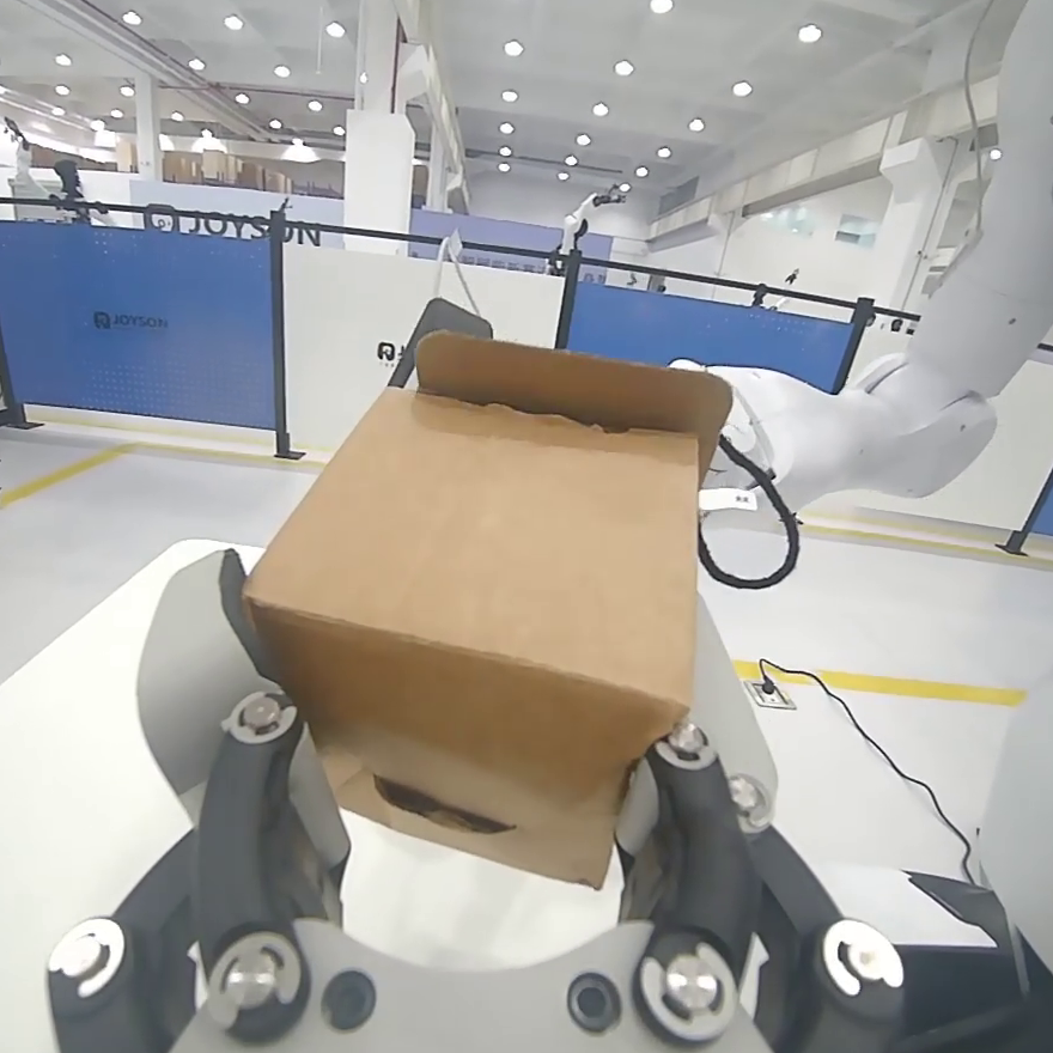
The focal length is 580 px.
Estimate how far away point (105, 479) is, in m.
2.586
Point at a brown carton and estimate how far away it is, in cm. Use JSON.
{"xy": [472, 607], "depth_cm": 9.4}
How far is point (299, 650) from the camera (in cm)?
9.9
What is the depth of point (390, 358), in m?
2.973
